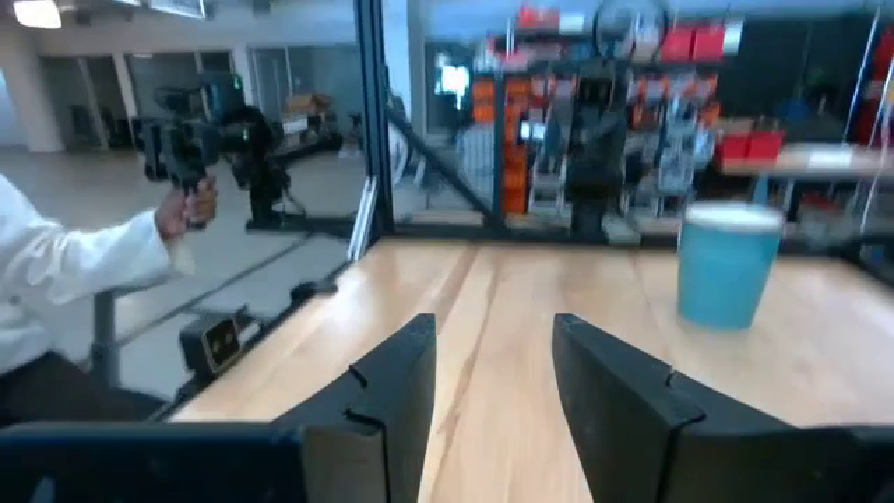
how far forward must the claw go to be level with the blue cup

0.324 metres

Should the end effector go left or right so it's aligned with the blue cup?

Right

